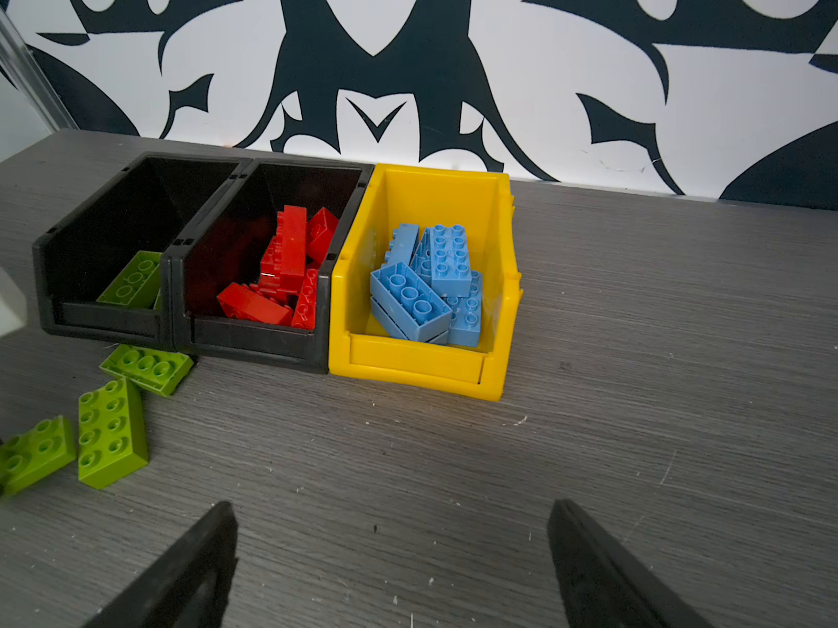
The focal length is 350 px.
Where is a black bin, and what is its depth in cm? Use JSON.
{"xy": [217, 254], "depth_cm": 28.4}
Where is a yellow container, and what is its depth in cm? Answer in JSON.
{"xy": [426, 197], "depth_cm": 32.4}
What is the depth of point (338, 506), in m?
0.22
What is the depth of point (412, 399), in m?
0.27
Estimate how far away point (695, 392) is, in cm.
26.2
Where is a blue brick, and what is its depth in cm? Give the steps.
Location: (419, 312)
Opposite edges: (381, 268), (438, 334)
Span in pixels = sqrt((438 - 381)**2 + (334 - 268)**2) = 87 px
Physical span ~ 6.9 cm
Depth = focal length * physical span / span in pixels = 350 * 6.9 / 87 = 27.8 cm
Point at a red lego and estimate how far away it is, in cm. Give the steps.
Location: (321, 225)
Opposite edges: (309, 257), (327, 210)
Span in pixels = sqrt((327 - 309)**2 + (257 - 210)**2) = 50 px
Physical span ~ 4.2 cm
Depth = focal length * physical span / span in pixels = 350 * 4.2 / 50 = 29.4 cm
